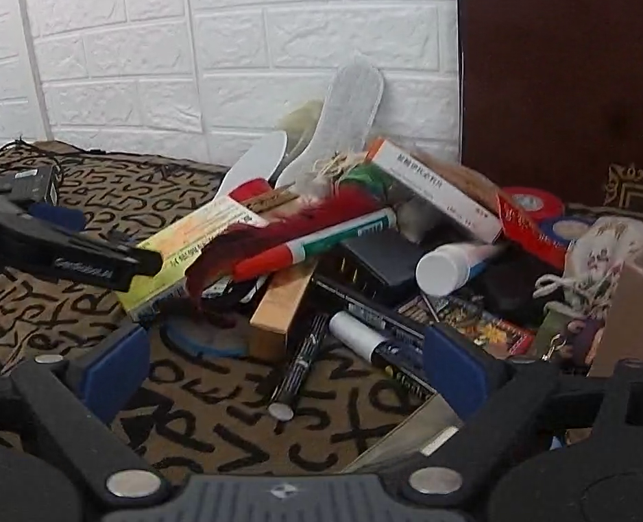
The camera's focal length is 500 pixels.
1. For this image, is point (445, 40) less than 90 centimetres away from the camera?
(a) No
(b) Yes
b
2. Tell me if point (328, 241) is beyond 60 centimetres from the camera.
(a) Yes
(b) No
b
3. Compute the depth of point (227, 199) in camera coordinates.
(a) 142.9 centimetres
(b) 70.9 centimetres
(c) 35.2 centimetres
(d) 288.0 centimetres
c
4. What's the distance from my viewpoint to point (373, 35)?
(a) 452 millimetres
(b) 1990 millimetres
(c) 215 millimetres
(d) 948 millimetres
a
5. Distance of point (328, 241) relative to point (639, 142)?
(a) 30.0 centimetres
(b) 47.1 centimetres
a
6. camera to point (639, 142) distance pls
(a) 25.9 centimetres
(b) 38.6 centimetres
b
